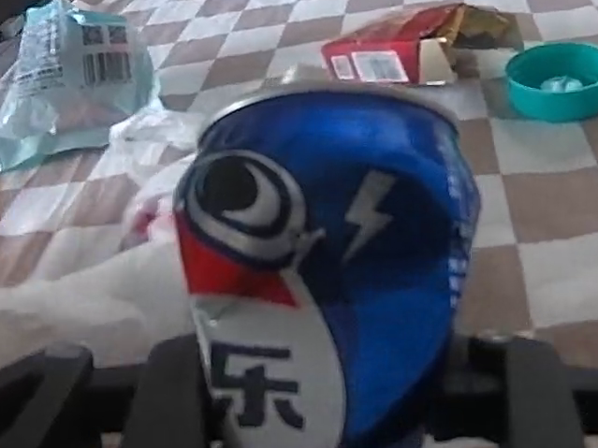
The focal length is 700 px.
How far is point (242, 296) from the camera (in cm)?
8.7
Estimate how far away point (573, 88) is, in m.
0.315
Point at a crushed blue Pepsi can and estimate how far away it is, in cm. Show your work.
Position in the image: (326, 210)
Opposite edges: (188, 288), (462, 288)
Size in the image = 462 - 188 = 274 px
Actual size ~ 3.6 cm
Distance = focal length * actual size / size in the image = 700 * 3.6 / 274 = 9.2 cm
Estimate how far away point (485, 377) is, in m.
0.094
